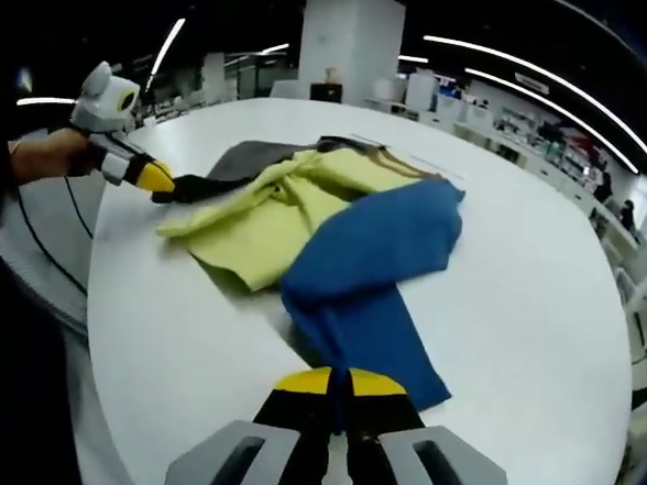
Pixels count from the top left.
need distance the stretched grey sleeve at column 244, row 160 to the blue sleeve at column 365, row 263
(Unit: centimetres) 24.1
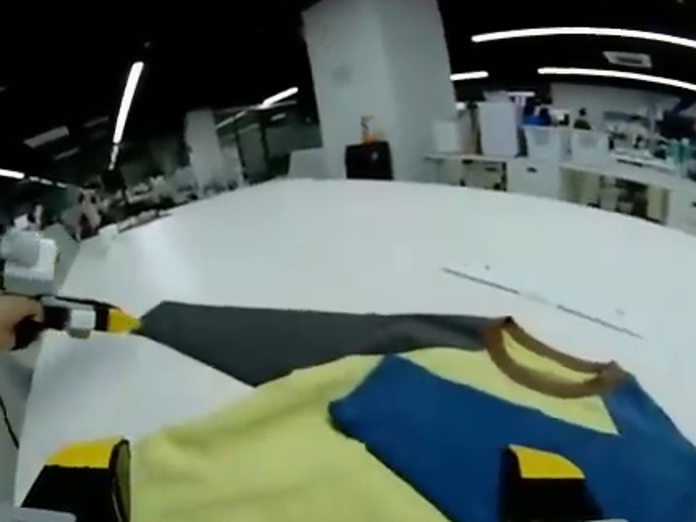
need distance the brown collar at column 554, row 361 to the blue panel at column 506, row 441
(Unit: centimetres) 10.7
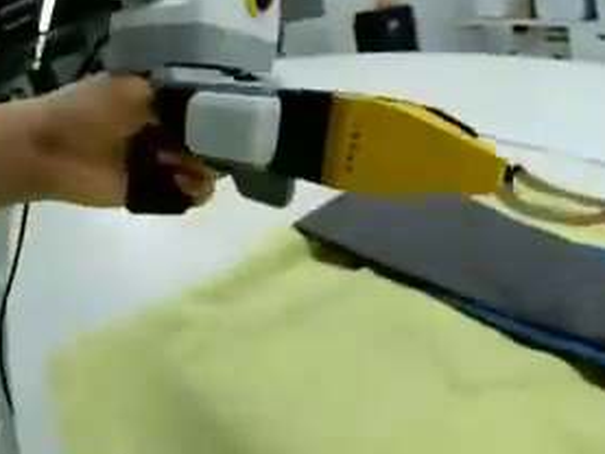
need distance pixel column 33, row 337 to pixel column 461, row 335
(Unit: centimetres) 36.8
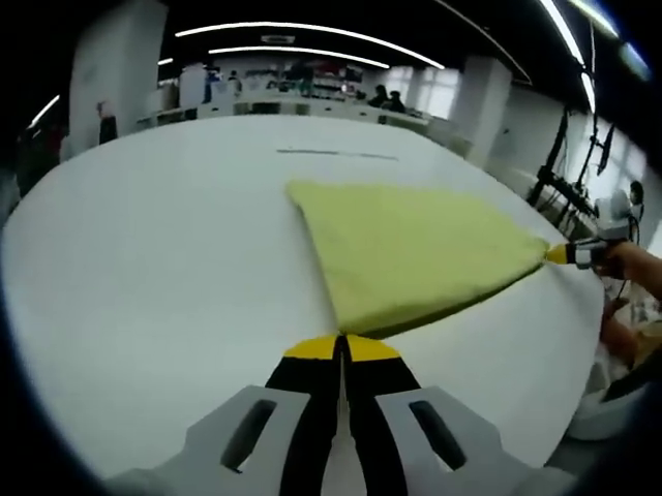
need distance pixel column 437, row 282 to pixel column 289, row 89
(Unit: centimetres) 648.8
